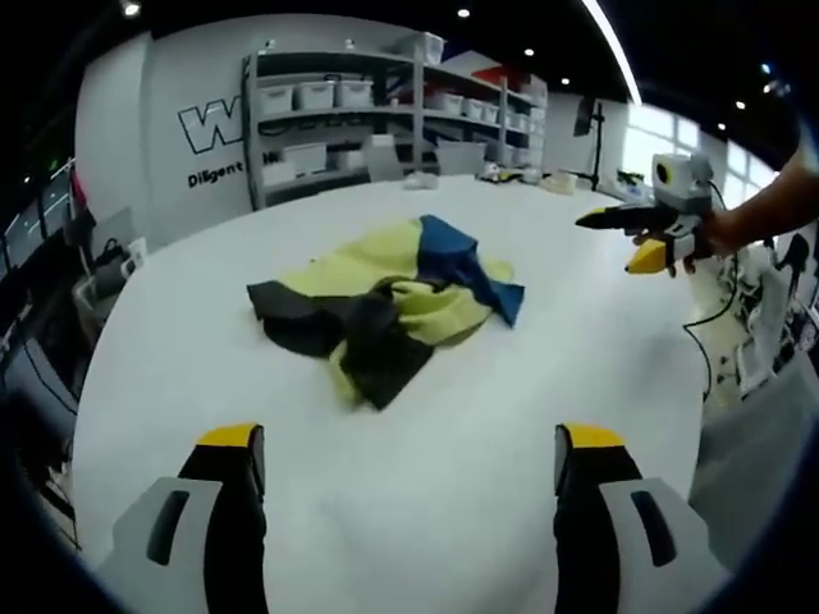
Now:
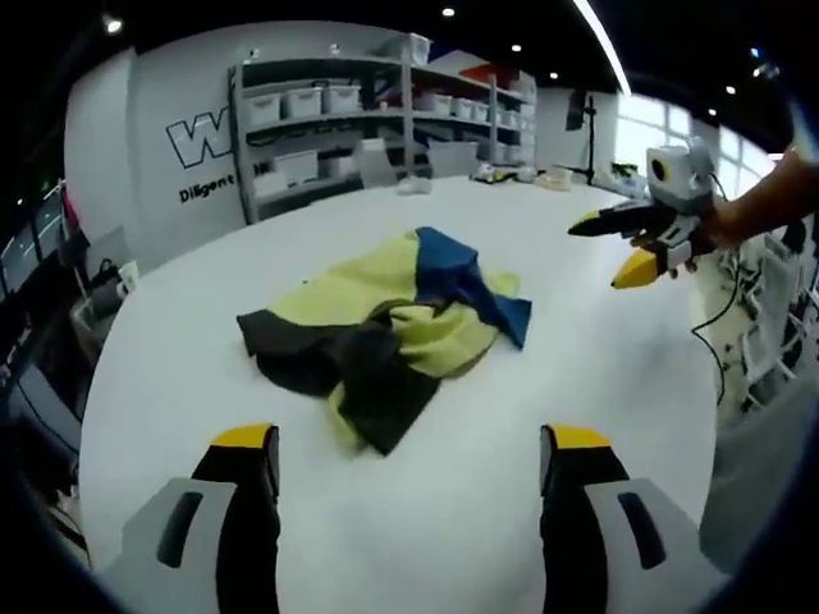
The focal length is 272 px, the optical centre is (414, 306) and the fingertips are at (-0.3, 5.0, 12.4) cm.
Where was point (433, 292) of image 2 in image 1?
[432, 272]
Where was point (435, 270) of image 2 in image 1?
[436, 254]
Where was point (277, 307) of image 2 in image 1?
[285, 279]
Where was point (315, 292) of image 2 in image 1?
[322, 268]
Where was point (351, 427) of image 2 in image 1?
[350, 382]
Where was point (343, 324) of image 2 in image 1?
[347, 295]
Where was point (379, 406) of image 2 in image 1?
[377, 366]
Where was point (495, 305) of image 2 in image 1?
[491, 288]
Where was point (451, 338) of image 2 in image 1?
[447, 310]
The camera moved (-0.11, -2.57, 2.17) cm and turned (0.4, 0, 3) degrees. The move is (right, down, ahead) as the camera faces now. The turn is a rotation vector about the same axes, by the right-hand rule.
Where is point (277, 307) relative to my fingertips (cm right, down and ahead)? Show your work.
Match in image 1: (285, 279)
Lens distortion: too large to triangulate
Depth ≈ 30.5 cm
Right of the camera ≈ -17.0 cm
Down from the camera ≈ 0.1 cm
From the fingertips = (right, down, depth) − fingertips = (-17.0, 0.1, 30.5) − (-0.3, 5.0, 12.4) = (-16.7, -4.9, 18.1) cm
Between the fingers? no
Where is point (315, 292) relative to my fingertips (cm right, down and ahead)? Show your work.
Match in image 1: (322, 268)
Lens distortion: too large to triangulate
Depth ≈ 34.4 cm
Right of the camera ≈ -13.2 cm
Down from the camera ≈ -1.9 cm
From the fingertips = (right, down, depth) − fingertips = (-13.2, -1.9, 34.4) − (-0.3, 5.0, 12.4) = (-12.9, -6.9, 22.0) cm
Between the fingers? no
